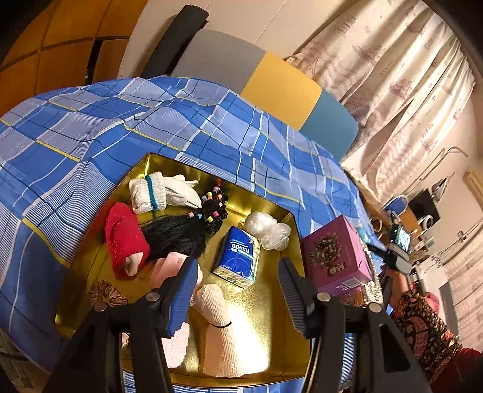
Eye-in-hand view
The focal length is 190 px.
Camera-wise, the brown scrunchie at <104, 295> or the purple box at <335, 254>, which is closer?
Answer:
The brown scrunchie
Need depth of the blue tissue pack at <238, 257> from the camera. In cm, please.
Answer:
23.9 centimetres
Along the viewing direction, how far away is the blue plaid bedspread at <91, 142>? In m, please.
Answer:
0.249 metres
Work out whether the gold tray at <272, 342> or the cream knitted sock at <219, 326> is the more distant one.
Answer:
The gold tray
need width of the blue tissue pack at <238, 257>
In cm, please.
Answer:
5.6 centimetres
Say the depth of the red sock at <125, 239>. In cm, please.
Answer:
17.2 centimetres
